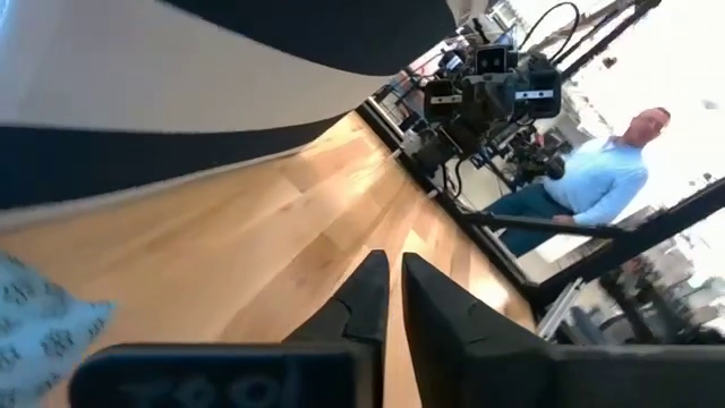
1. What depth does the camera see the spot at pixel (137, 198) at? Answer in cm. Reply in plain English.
Estimated at 24.7cm.
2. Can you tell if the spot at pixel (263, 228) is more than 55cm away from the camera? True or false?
False
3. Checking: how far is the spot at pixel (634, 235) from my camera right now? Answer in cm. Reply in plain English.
67.4cm or so.
